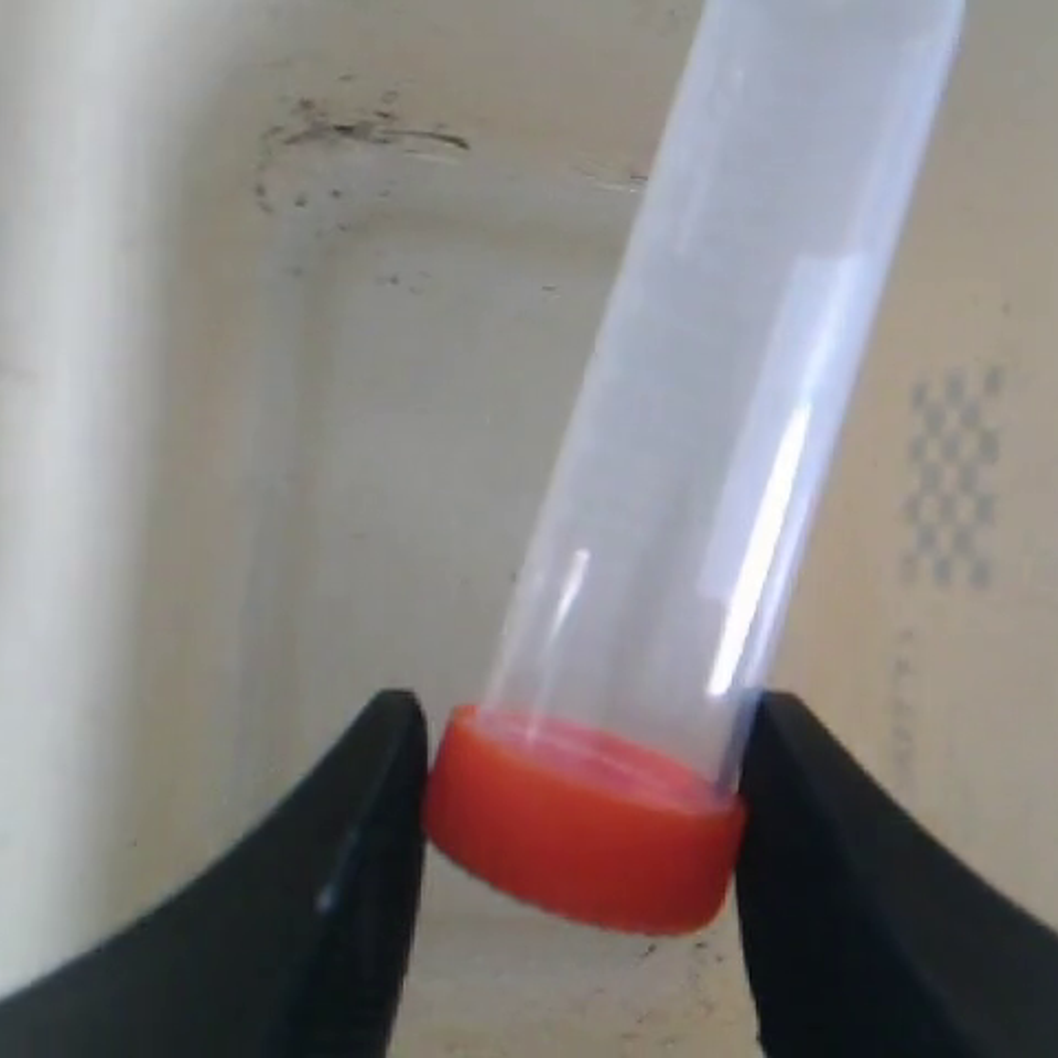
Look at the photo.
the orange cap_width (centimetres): 1.7
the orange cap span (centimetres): 3.0
